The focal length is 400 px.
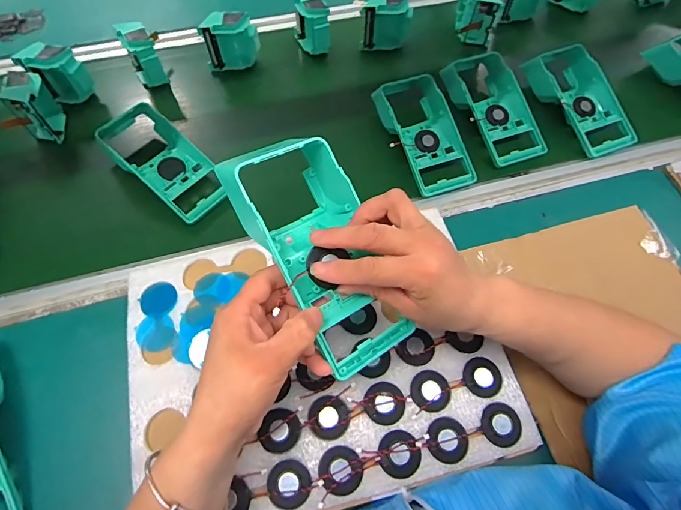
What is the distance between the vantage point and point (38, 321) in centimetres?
45.0

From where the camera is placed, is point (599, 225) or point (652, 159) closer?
point (599, 225)

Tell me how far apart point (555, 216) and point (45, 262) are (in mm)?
650

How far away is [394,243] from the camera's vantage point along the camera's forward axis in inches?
10.93

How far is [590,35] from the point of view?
79.5 centimetres

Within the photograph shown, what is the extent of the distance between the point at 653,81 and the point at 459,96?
42.4 centimetres

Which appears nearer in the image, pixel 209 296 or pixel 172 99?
pixel 209 296

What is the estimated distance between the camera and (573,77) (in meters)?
0.649

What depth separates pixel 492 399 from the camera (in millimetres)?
349

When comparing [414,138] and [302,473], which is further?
[414,138]

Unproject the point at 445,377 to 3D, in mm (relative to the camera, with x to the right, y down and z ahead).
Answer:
(93, 108, 357)

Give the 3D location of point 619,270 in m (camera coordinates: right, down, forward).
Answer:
(0.332, 0.019, 0.481)

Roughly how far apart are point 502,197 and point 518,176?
5.6 centimetres

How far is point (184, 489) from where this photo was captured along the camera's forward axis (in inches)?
9.48

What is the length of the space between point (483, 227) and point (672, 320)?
22.9 cm

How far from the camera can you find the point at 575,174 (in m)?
0.566

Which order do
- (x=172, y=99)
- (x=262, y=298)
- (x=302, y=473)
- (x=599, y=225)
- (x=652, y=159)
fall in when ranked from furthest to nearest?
(x=172, y=99) → (x=652, y=159) → (x=599, y=225) → (x=302, y=473) → (x=262, y=298)

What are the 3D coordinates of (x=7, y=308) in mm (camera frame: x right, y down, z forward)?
(-384, 61, 465)

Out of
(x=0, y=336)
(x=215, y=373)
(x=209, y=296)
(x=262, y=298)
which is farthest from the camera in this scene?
(x=0, y=336)

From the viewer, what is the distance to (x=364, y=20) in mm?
674

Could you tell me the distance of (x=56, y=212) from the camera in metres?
0.540

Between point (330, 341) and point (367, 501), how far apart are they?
0.128m

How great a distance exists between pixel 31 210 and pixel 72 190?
0.055 metres
